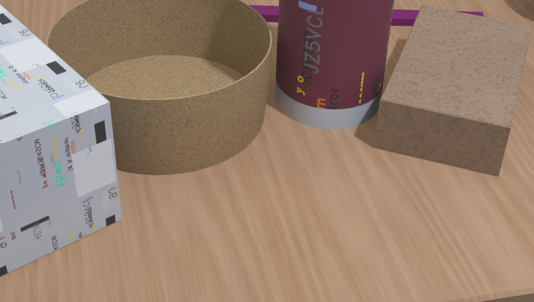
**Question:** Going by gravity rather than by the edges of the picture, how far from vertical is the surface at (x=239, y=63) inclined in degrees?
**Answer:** 5°

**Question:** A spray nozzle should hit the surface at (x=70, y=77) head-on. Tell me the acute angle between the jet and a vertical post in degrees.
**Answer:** 0°

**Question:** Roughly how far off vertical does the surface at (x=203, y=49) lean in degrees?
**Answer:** 5°

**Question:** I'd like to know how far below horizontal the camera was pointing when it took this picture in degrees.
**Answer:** 38°

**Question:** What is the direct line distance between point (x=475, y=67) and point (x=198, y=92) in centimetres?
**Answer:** 17.3 cm

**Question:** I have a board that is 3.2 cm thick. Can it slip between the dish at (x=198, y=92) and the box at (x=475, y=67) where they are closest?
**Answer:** Yes

